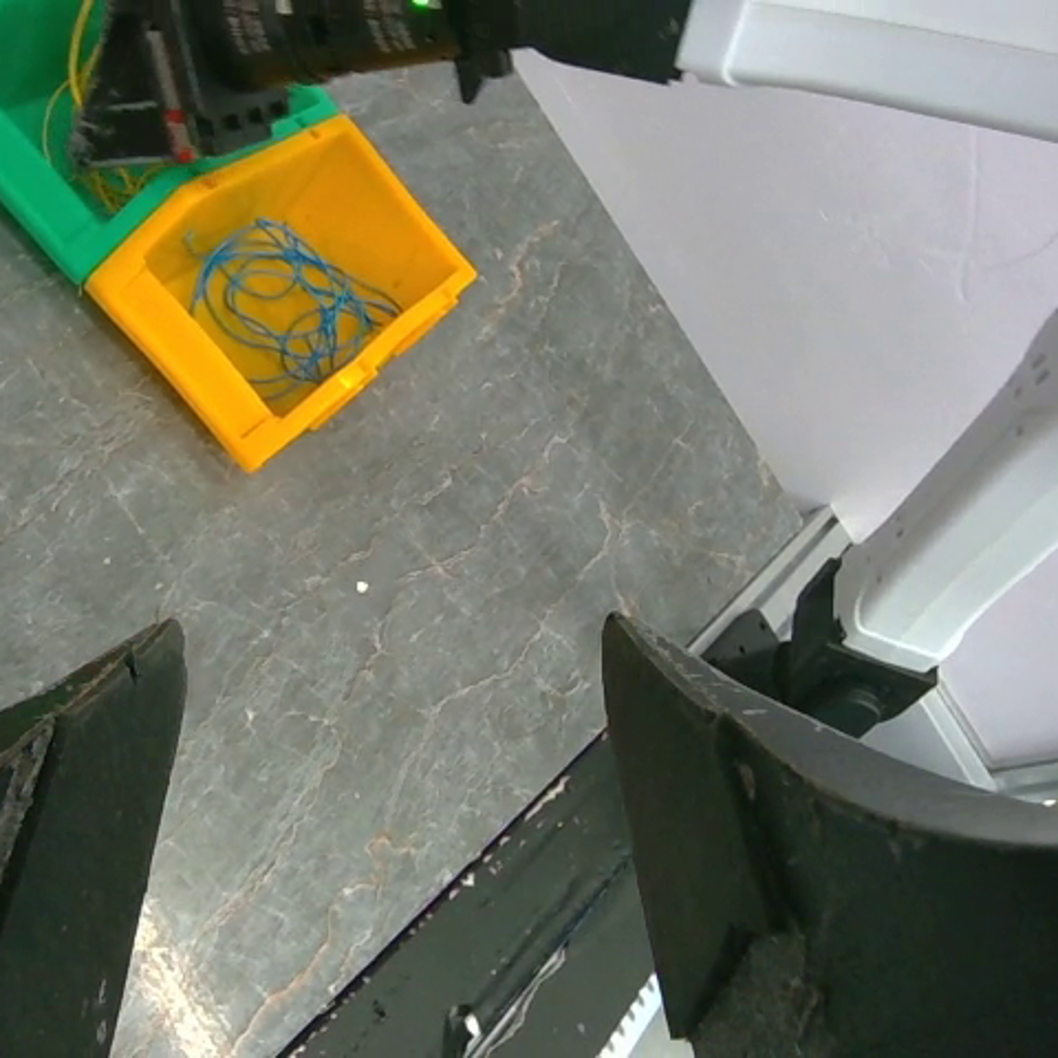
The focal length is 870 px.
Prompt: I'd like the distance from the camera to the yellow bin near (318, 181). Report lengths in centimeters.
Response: Approximately 50.6 centimeters

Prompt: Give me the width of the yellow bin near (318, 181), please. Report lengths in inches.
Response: Approximately 4.8 inches

